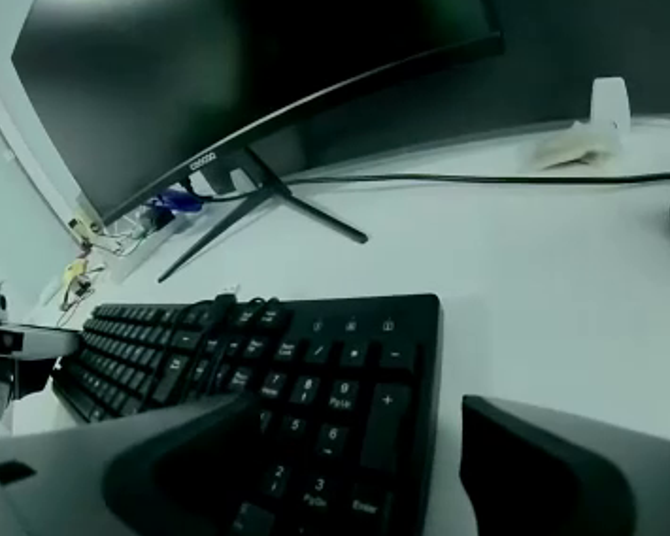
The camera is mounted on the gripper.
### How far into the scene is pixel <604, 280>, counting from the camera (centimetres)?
approx. 12.0 cm

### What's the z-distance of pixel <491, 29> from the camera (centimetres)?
approx. 14.7 cm

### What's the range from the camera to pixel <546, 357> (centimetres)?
approx. 11.4 cm

